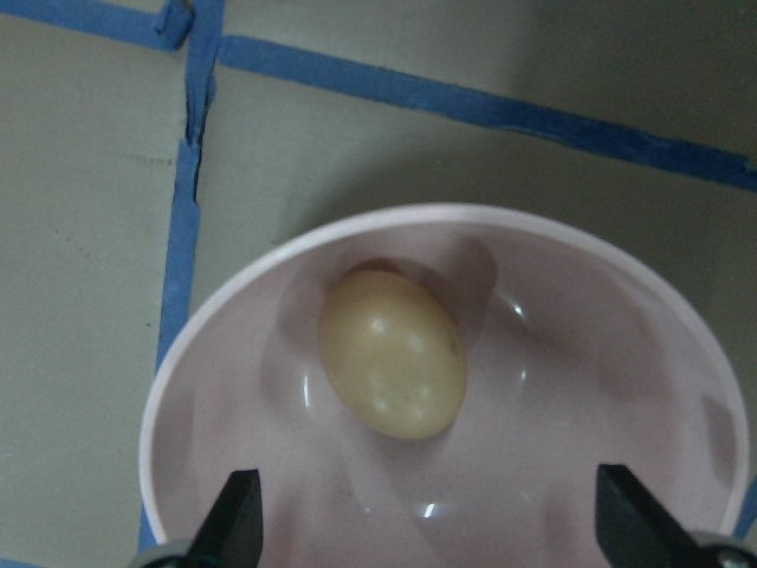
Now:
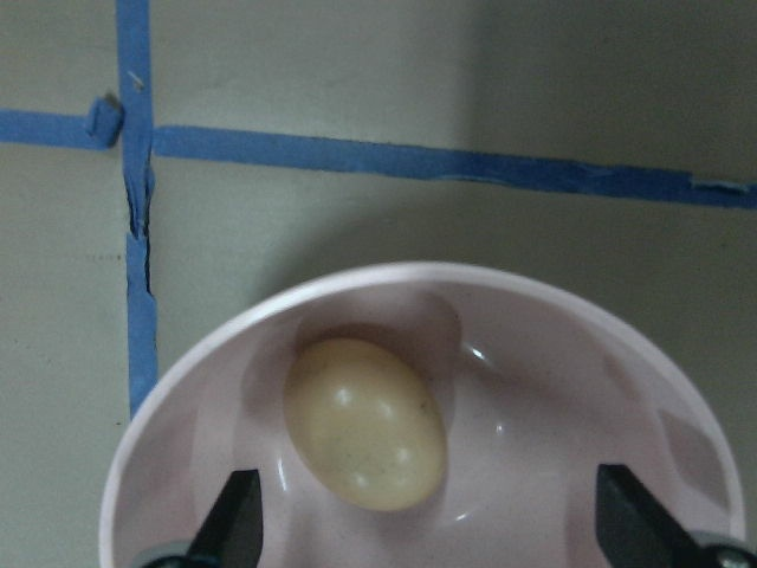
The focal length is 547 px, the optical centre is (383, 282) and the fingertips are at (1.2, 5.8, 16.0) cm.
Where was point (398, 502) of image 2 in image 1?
[414, 431]
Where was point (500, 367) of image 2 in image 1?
[528, 320]
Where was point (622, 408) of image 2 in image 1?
[642, 374]
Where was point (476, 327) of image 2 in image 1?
[512, 278]
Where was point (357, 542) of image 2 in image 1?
[364, 464]
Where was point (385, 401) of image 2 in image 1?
[415, 336]
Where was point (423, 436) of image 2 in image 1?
[446, 373]
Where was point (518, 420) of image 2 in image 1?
[534, 372]
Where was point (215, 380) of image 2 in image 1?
[253, 303]
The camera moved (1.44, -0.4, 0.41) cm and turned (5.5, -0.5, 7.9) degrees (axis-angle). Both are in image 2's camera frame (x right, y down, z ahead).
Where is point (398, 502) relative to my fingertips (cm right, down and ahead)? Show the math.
Match in image 1: (414, 431)
Lens distortion: small
Corrected for the turn = (414, 431) rotated by (-5.5, 0.5, -7.9) degrees = (444, 483)
Shift in x = 444 − 398 = 46 px
Pixels from centre = 444 − 383 = 61 px
Depth = (focal length × move right − pixels from centre × move ahead) ÷ shift = (547 × 1.44 − 61 × 0.41) ÷ 46 = (787.68 − 25.01) ÷ 46 = 762.67 ÷ 46 = 16.6 cm
Right of the camera = (x − centre x) × depth ÷ focal length = (398 − 383) × 16.6 ÷ 547 = 0.5 cm
Down from the camera = (y − centre y) × depth ÷ focal length = (502 − 282) × 16.6 ÷ 547 = 6.7 cm
From the fingertips = (right, down, depth) − fingertips = (0.5, 6.7, 16.6) − (1.2, 5.8, 16.0) = (-0.7, 0.9, 0.6) cm
If I closed now, would that point be between the fingertips? yes
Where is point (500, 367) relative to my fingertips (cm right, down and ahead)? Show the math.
Match in image 1: (528, 320)
Lens distortion: small
Corrected for the turn = (528, 320) rotated by (-5.5, 0.5, -7.9) degrees = (542, 352)
Shift in x = 542 − 500 = 42 px
Pixels from centre = 542 − 383 = 159 px
Depth = (focal length × move right − pixels from centre × move ahead) ÷ shift = (547 × 1.44 − 159 × 0.41) ÷ 42 = (787.68 − 65.19) ÷ 42 = 722.49 ÷ 42 = 17.2 cm
Right of the camera = (x − centre x) × depth ÷ focal length = (500 − 383) × 17.2 ÷ 547 = 3.7 cm
Down from the camera = (y − centre y) × depth ÷ focal length = (367 − 282) × 17.2 ÷ 547 = 2.7 cm
From the fingertips = (right, down, depth) − fingertips = (3.7, 2.7, 17.2) − (1.2, 5.8, 16.0) = (2.5, -3.1, 1.2) cm
If I closed now, would that point be between the fingertips? no
